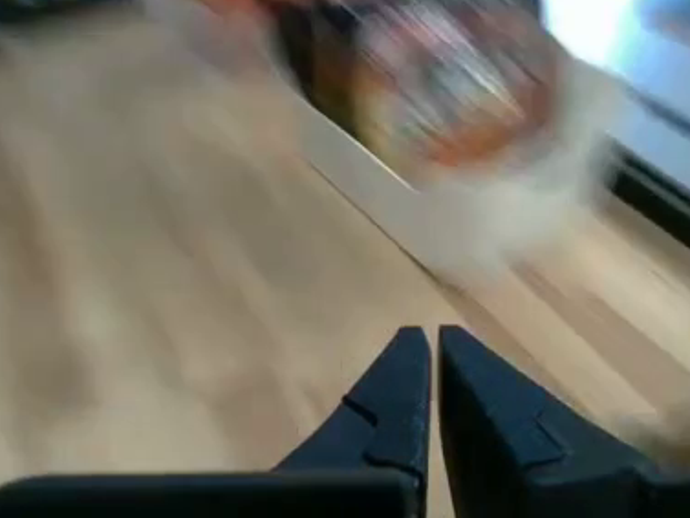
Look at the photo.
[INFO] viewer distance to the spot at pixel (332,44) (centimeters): 34
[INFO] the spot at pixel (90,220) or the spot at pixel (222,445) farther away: spot at pixel (90,220)
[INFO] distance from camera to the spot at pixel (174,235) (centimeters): 39
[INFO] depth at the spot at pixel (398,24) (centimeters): 32
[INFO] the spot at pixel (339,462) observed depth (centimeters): 6
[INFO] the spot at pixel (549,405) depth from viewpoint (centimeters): 7
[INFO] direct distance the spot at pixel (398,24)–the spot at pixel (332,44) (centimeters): 4
